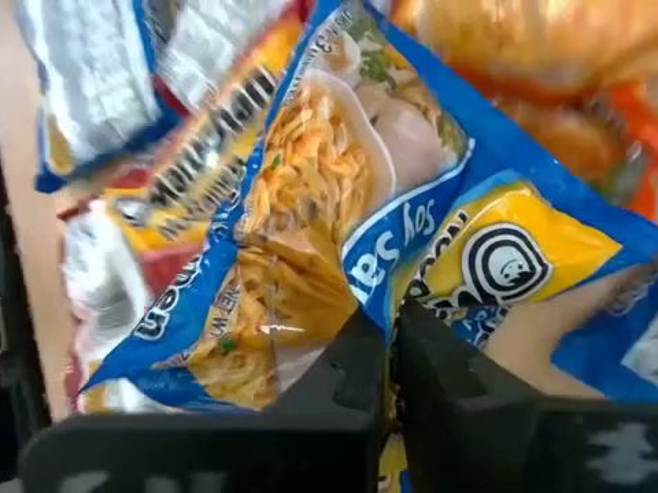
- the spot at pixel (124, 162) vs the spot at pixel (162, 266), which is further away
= spot at pixel (124, 162)
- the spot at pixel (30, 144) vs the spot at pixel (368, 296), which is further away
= spot at pixel (30, 144)
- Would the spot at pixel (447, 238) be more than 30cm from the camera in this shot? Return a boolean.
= false
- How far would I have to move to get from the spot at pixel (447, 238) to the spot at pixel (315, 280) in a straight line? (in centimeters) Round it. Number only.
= 3
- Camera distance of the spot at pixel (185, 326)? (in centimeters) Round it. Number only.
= 12
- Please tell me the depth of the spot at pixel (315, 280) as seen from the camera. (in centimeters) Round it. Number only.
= 11
